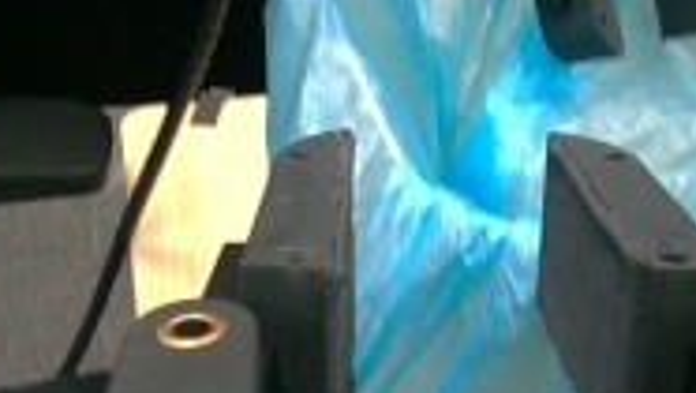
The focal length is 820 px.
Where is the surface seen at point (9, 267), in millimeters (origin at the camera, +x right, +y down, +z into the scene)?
(-550, 114, 1355)

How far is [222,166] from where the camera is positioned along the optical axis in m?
0.61

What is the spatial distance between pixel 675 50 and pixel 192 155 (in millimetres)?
424

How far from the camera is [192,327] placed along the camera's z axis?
0.07 metres

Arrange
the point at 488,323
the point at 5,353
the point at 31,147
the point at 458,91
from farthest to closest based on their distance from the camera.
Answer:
the point at 5,353
the point at 31,147
the point at 458,91
the point at 488,323

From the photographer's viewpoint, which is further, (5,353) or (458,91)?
(5,353)

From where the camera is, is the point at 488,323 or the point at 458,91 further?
the point at 458,91

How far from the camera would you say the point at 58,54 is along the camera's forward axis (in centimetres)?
134.9

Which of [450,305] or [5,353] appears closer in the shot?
[450,305]

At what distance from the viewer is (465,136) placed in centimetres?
22.6

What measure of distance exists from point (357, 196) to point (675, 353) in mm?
66

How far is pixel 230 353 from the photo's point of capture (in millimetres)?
68

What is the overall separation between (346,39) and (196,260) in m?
0.39

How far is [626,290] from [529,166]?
0.15m

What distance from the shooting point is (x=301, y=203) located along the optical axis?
3.38 inches

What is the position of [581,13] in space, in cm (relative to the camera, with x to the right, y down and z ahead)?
(6.3, -5.0, 21.5)

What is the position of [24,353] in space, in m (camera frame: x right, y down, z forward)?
(-0.476, 0.230, 1.236)

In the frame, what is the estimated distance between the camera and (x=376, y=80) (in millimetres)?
152

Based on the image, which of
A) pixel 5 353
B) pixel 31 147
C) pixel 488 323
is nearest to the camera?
pixel 488 323

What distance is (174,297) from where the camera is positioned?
20.00 inches

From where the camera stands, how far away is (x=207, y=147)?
2.043ft

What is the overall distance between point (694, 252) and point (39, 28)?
1.37 metres

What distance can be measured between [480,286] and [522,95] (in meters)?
0.12
